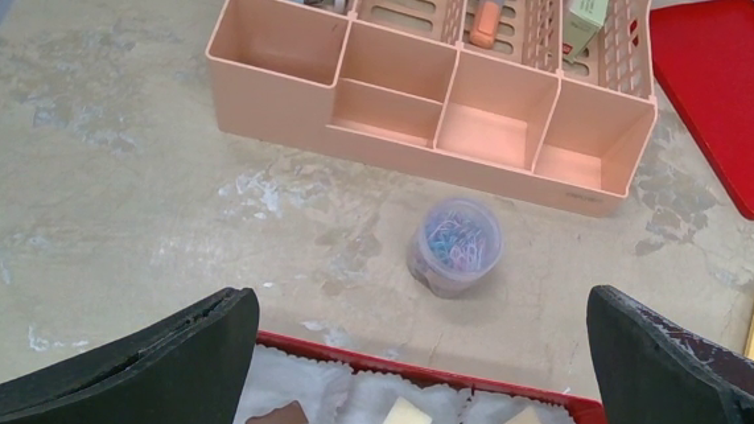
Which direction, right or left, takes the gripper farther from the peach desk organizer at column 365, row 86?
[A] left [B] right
B
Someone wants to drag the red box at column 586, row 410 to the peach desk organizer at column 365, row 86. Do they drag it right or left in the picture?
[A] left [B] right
A
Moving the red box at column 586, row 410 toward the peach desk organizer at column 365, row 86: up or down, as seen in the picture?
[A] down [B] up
B
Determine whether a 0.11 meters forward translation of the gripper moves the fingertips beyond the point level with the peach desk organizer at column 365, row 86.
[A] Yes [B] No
B
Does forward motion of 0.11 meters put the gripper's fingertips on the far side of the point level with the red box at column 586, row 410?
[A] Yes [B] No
A
